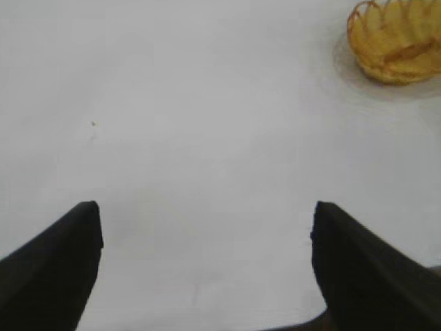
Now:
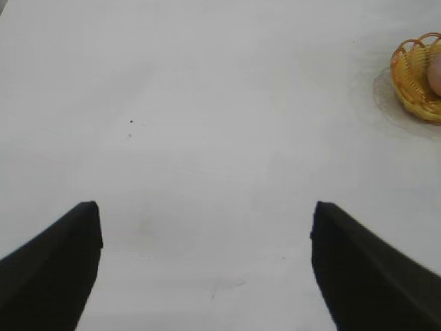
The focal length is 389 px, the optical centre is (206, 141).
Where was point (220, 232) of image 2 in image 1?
[196, 225]
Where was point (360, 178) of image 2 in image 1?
[328, 150]
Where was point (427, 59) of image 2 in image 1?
[382, 20]
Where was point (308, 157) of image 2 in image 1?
[275, 136]
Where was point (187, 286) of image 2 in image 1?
[168, 284]
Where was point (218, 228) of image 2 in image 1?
[193, 221]
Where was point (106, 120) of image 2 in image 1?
[65, 125]
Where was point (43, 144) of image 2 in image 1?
[2, 159]
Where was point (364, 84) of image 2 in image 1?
[323, 53]
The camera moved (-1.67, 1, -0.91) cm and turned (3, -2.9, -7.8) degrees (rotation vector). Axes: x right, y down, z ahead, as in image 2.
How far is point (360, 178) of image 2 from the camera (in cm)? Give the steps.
Match in image 1: (328, 150)
Lens distortion: small
With the camera's turn undone = (328, 150) rotated by (-3, 2.9, 7.8) degrees = (347, 189)
Parallax in x = 347 - 360 = -13 px
Pixels from centre = 347 - 206 = 141 px
Depth = (focal length * move right - pixels from centre * move ahead) / parallax = (389 * (-1.67) - 141 * (-0.91)) / (-13) = (-649.63 - (-128.31)) / (-13) = -521.32 / (-13) = 40.1 cm
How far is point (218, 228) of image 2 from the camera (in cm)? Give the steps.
Match in image 1: (193, 221)
Lens distortion: small
With the camera's turn undone = (193, 221) rotated by (-3, 2.9, 7.8) degrees = (200, 241)
Parallax in x = 200 - 218 = -18 px
Pixels from centre = 200 - 206 = -6 px
Depth = (focal length * move right - pixels from centre * move ahead) / parallax = (389 * (-1.67) - (-6) * (-0.91)) / (-18) = (-649.63 - 5.46) / (-18) = -655.09 / (-18) = 36.4 cm
